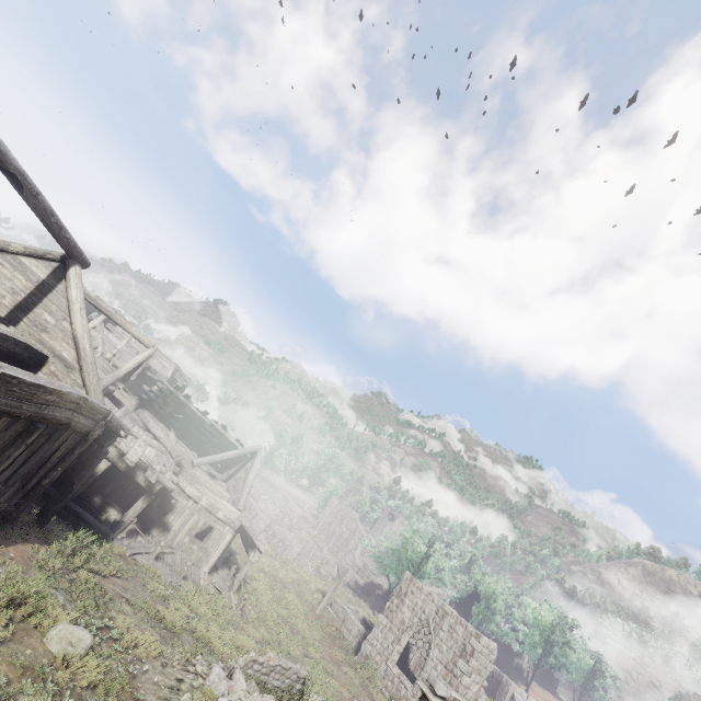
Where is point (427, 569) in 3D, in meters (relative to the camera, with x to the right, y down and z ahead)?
(7.80, 22.07, 35.41)

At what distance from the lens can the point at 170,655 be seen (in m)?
7.81

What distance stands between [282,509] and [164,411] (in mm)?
34225

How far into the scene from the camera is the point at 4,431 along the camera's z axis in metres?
7.03

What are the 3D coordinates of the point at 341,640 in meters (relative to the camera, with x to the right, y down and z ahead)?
(-0.60, 18.58, 22.48)

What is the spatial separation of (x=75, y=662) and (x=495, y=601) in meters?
50.0

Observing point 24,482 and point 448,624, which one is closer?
point 24,482

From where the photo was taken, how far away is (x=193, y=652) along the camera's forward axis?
30.1 ft

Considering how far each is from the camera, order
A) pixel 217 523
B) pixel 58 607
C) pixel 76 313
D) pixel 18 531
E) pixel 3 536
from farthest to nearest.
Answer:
pixel 217 523 > pixel 76 313 > pixel 18 531 > pixel 3 536 > pixel 58 607

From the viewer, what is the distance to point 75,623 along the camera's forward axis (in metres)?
7.34

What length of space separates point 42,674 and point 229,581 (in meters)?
15.7

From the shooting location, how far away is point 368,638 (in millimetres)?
21922

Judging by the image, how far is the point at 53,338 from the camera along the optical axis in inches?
405

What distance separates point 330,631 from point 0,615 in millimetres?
22507

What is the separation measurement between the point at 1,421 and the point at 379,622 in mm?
23754

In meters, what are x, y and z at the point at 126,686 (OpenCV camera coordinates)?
(-4.09, 6.13, 6.40)

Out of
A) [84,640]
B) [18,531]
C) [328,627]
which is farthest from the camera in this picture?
[328,627]

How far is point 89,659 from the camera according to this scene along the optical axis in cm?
662

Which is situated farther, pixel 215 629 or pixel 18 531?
pixel 215 629

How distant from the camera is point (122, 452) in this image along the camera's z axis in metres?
14.4

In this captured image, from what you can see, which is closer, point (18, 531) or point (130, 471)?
point (18, 531)

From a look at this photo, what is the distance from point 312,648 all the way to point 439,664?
22.8 feet

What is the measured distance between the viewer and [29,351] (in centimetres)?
923
